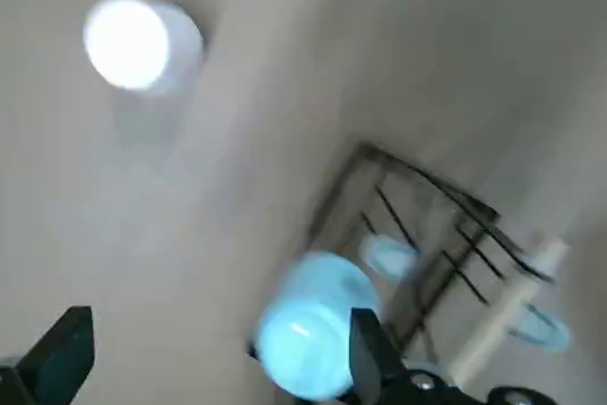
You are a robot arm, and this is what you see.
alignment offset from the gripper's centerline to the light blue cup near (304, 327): right by 3.8 centimeters and down by 4.4 centimeters
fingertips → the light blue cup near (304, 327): 9.7 centimeters
